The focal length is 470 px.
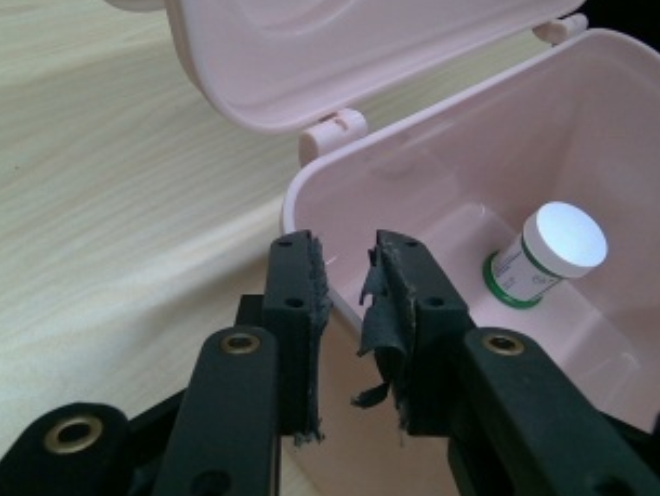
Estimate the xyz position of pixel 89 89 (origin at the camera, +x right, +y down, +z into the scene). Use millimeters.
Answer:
(-152, -100, 287)

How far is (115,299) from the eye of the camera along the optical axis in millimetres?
221

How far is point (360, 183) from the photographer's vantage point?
15.6cm

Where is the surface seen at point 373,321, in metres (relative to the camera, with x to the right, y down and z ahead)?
(0.008, 0.014, 0.087)

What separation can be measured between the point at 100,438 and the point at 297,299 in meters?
0.04

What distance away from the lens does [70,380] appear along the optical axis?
0.20m

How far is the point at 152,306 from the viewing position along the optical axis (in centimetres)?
22.5

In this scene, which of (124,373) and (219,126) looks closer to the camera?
(124,373)

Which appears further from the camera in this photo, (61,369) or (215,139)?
(215,139)

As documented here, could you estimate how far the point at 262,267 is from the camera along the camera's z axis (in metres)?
0.25

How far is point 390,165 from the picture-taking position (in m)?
0.17

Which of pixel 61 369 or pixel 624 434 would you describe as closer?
pixel 624 434

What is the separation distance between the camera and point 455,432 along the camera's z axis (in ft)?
0.26

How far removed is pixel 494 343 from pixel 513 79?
15.4cm

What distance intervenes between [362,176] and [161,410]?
101mm

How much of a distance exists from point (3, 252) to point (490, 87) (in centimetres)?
23.0

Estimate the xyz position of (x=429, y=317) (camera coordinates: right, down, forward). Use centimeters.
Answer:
(1.6, 1.1, 7.7)

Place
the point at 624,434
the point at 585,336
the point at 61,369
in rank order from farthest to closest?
the point at 585,336 > the point at 61,369 > the point at 624,434

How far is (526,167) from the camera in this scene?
284 millimetres

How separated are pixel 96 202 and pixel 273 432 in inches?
9.07

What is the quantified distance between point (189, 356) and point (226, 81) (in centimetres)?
15.2

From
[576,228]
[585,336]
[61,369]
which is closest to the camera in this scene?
[61,369]

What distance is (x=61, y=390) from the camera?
194 millimetres
